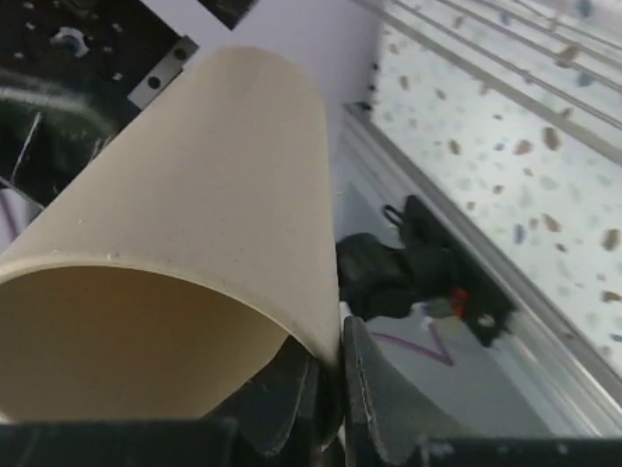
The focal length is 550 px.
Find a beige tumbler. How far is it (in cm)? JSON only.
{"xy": [87, 309], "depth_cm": 14.9}
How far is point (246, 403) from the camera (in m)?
0.08
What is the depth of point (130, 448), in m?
0.03
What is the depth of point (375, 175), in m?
0.74
